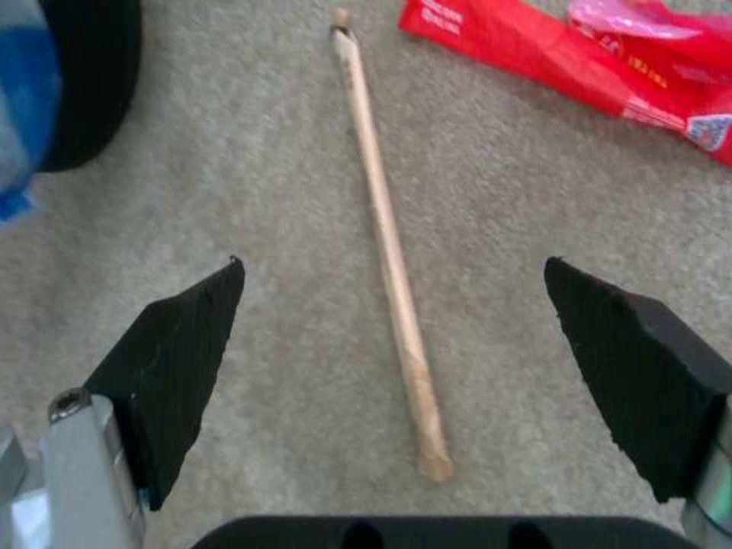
**Question:** Range to pixel [531, 446] in inches? A rough figure will do. Don't use digits.
**Answer:** Nine inches.

**Question:** Work out how far pixel [400, 42] is from the camera's viewpoint. (in inches) A rough figure will do. Don't use digits.
**Answer:** Ten inches.

**Question:** If I'm looking through this camera, how far away is pixel [251, 112] in inches? A rough figure will do. Don't use digits.
**Answer:** Eleven inches.

**Question:** what depth is pixel [554, 229] at
(in inches) A rough figure will do. Don't use digits.
**Answer:** Nine inches.

**Question:** please estimate depth for pixel [229, 59]
(in inches) A rough figure will do. Don't use digits.
**Answer:** Eleven inches.

**Question:** How far does pixel [674, 269] lie from the point of view of this shot in inches? A rough figure will do. Don't use digits.
**Answer:** Eight inches.

